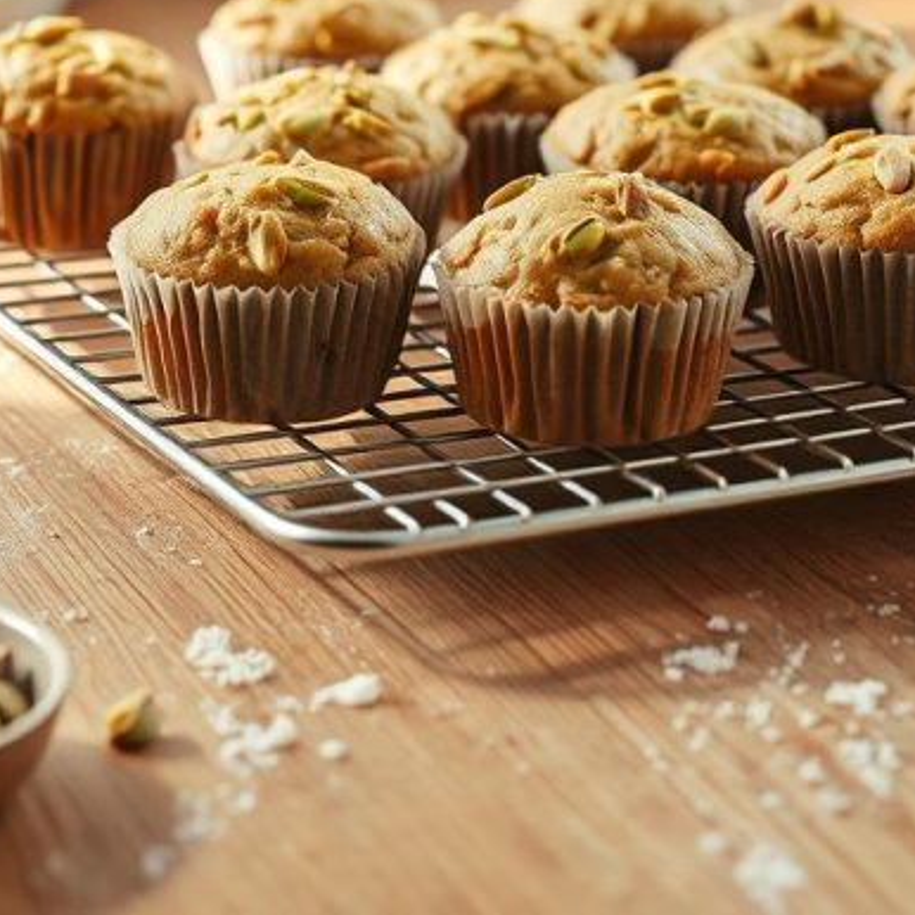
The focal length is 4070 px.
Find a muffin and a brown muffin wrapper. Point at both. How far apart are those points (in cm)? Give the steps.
Muffin: pixel (269, 290), depth ≈ 91.8 cm
Brown muffin wrapper: pixel (269, 342), depth ≈ 92.2 cm
Gap across the image ≈ 1.2 cm
Depth gap = 92.2 - 91.8 = 0.4 cm
Straight-line distance = sqrt(gap across the image^2 + depth gap^2) = sqrt(1.2^2 + 0.4^2) = 1.3 cm
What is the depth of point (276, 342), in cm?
92.3
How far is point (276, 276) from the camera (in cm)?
91.9
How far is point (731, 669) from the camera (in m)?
0.845
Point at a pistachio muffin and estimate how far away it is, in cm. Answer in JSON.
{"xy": [591, 309], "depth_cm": 90.5}
